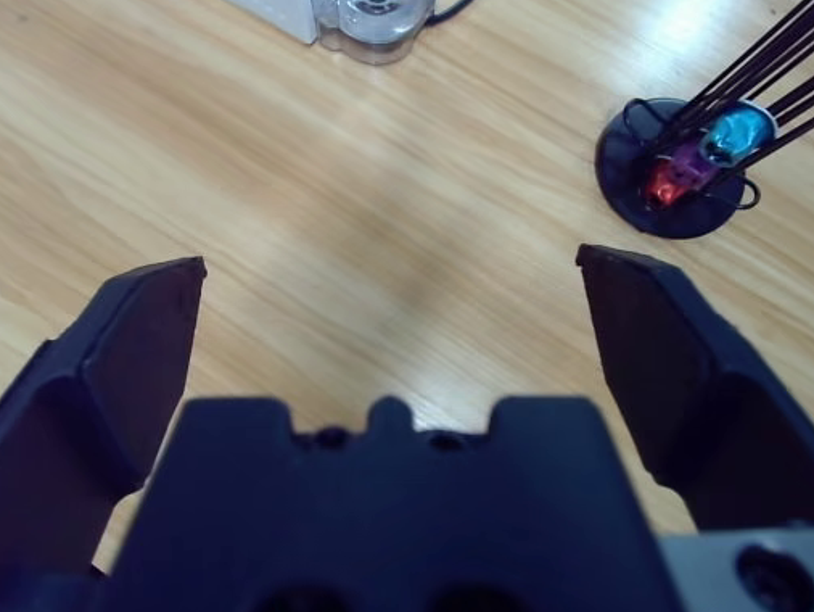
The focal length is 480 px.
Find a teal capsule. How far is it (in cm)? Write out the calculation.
Position in the image: (745, 129)
Edges: (723, 116), (748, 153)
Size in the image = √((748 - 723)² + (153 - 116)²) = 45 px
Actual size ≈ 2.5 cm
Depth = focal length × actual size / size in the image = 480 × 2.5 / 45 = 26.7 cm
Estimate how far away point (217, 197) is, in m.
0.348
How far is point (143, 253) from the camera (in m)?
0.338
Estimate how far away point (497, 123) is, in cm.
36.6
